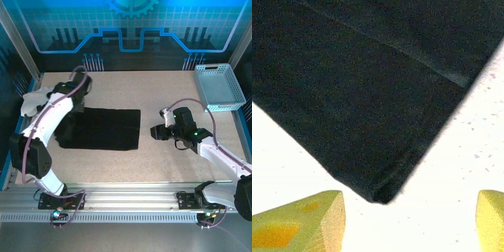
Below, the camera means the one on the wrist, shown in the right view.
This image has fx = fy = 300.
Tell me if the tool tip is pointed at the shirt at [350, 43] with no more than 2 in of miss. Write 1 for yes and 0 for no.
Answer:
0
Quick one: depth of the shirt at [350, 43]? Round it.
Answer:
12 in.
